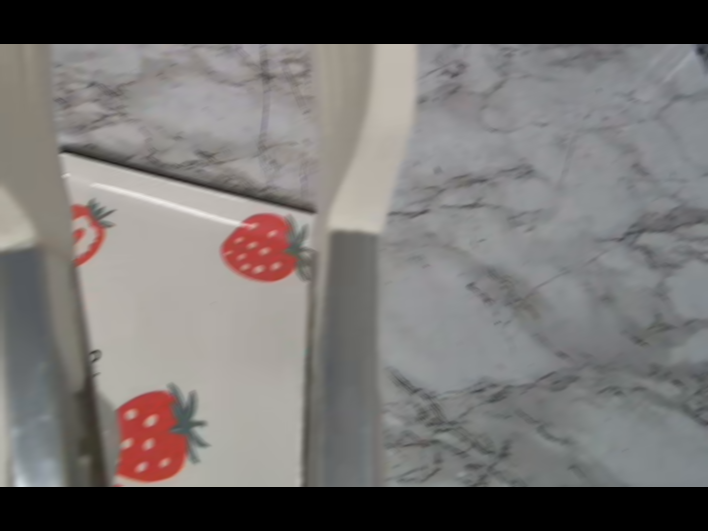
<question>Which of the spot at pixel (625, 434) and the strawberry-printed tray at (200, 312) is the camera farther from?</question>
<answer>The spot at pixel (625, 434)</answer>
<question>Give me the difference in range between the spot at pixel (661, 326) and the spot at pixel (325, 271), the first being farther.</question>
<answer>Roughly 353 millimeters</answer>
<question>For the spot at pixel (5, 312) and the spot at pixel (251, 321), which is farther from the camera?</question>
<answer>The spot at pixel (251, 321)</answer>
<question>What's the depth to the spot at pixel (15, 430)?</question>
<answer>Roughly 57 millimeters</answer>
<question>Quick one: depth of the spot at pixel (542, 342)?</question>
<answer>Roughly 390 millimeters</answer>
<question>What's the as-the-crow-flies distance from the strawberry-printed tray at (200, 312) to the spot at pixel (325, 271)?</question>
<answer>Roughly 282 millimeters</answer>
